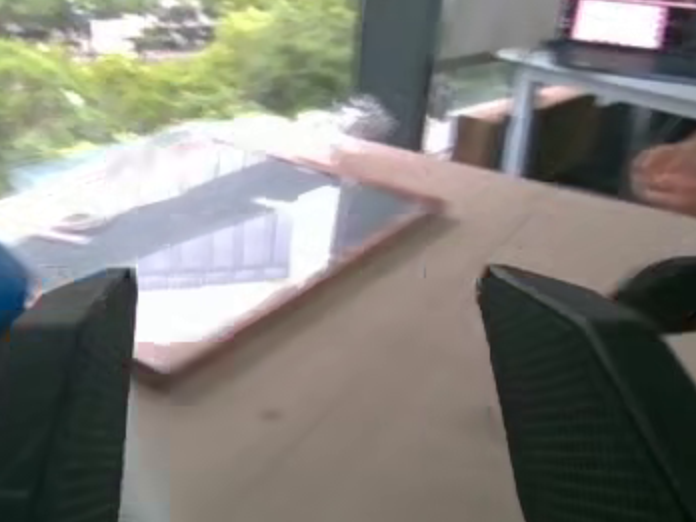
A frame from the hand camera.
From the lens, the spot at pixel (79, 205) is about 59.4 centimetres away.
Looking through the camera, the spot at pixel (203, 185) is about 67.0 centimetres away.
The z-distance from the camera to the spot at pixel (159, 353) is 43.8 centimetres.
The depth of the spot at pixel (271, 187) is 68.3 centimetres.
From where the picture was taken, the spot at pixel (679, 481) is about 6.7 centimetres away.
Relative to the camera, the spot at pixel (67, 443) sits at a depth of 6.6 centimetres.
